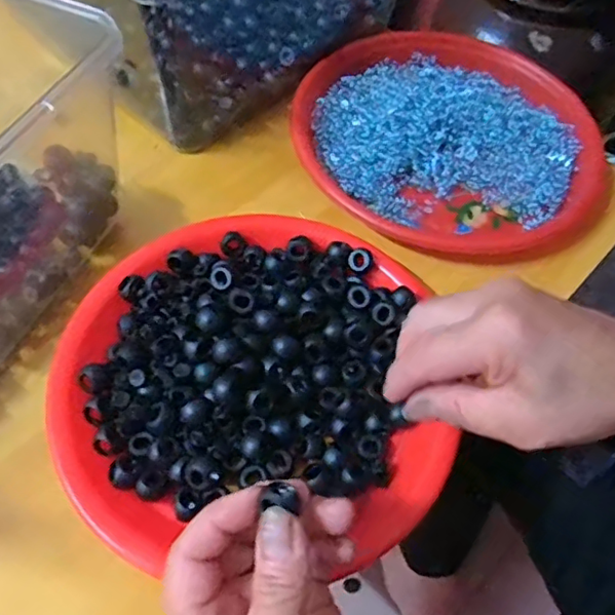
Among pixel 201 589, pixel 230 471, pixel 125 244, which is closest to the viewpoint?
pixel 201 589

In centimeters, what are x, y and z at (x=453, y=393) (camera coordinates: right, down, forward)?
(6.7, 4.0, 26.9)

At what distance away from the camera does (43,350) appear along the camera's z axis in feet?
1.215

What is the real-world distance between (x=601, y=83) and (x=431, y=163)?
2.718 feet

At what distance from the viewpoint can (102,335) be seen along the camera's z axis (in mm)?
356

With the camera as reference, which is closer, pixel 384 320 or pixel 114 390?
pixel 114 390

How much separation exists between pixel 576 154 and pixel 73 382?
1.336 ft

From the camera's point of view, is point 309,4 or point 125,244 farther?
point 309,4

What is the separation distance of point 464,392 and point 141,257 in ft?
0.735

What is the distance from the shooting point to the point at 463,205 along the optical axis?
1.476 ft

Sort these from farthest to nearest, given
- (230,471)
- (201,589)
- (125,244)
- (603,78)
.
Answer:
(603,78), (125,244), (230,471), (201,589)

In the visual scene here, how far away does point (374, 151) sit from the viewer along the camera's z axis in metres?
0.453

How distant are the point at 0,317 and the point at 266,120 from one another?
25.7 cm

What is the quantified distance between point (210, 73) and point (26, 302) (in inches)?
9.18

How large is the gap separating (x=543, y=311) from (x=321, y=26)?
35.4cm

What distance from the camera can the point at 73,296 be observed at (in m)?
0.401

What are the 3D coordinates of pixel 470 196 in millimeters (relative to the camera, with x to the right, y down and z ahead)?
(126, -86, 453)

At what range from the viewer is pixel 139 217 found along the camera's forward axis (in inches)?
17.12

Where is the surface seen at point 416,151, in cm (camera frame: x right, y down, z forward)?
(8.5, -12.2, 45.9)

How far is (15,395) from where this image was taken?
0.355 meters

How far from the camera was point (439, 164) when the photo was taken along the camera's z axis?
0.459 metres

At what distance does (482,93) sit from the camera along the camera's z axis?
507mm

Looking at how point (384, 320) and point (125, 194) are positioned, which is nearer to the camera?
point (384, 320)
